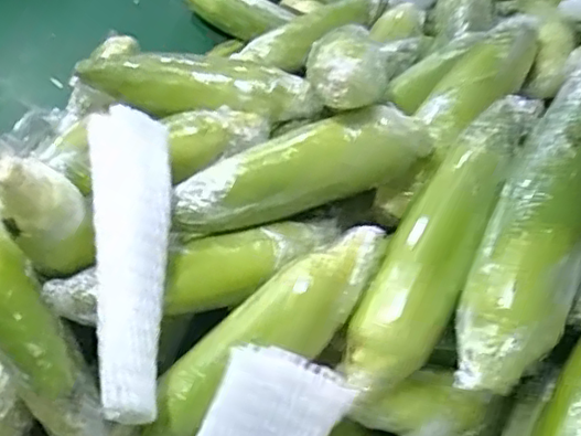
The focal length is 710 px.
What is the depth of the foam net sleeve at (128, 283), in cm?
48.4
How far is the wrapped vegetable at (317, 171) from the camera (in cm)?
51.6
